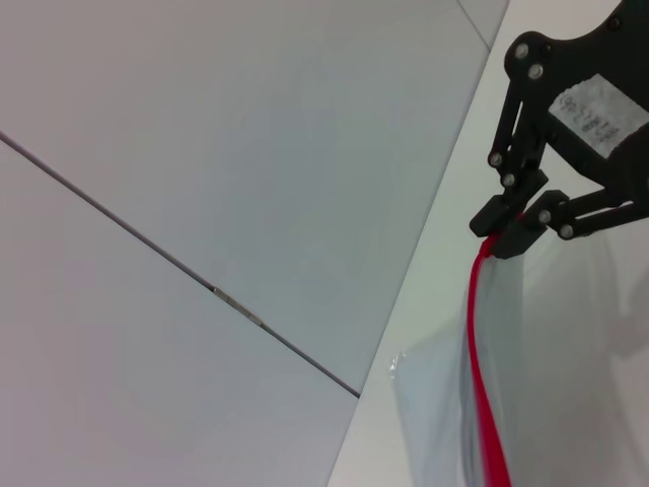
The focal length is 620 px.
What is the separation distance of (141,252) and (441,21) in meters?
0.38

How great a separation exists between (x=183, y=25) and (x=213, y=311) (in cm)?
18.5

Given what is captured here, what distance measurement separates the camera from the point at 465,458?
15.76 inches

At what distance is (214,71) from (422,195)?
0.23 metres

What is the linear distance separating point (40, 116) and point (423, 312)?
12.21 inches

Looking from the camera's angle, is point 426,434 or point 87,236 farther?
point 426,434

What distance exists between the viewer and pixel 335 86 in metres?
0.49

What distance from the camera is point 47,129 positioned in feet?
1.11

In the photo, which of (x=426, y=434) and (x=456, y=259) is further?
(x=456, y=259)

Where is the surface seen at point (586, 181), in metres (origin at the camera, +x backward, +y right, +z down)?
(-0.467, 0.201, -0.049)

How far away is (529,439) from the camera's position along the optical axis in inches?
14.91

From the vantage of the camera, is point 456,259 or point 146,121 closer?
point 146,121

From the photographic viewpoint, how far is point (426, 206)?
56.3cm

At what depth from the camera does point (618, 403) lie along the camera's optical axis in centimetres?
35.6

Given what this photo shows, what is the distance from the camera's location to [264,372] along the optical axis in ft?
1.41

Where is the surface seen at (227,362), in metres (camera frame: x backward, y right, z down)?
(-0.411, -0.060, 0.077)

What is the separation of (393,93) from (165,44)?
0.22 meters

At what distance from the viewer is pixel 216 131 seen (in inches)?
16.18

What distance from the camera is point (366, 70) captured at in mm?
514

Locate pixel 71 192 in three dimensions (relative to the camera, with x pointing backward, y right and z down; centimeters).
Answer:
(-34.7, -13.7, -3.0)

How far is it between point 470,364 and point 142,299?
0.750 feet

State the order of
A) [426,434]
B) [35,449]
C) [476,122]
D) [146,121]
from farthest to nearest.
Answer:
[476,122]
[426,434]
[146,121]
[35,449]

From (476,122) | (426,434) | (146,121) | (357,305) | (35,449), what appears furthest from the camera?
(476,122)
